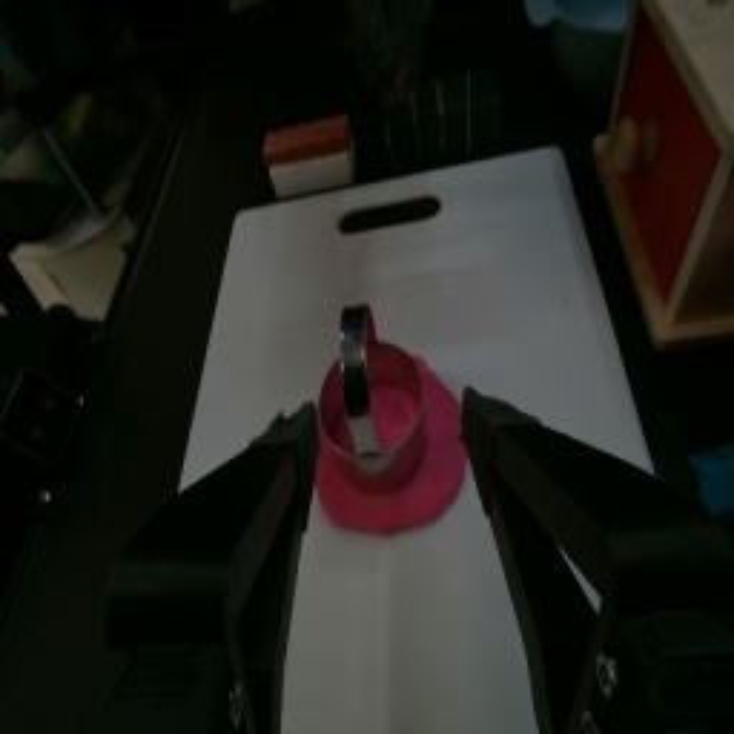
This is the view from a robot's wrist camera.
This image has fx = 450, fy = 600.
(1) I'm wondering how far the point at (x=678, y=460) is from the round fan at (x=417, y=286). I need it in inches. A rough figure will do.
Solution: not in this picture
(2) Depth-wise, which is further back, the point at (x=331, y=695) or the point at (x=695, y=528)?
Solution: the point at (x=331, y=695)
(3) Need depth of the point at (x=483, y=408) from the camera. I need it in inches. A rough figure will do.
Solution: 5 inches
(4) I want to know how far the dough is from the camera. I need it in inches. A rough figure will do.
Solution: 10 inches
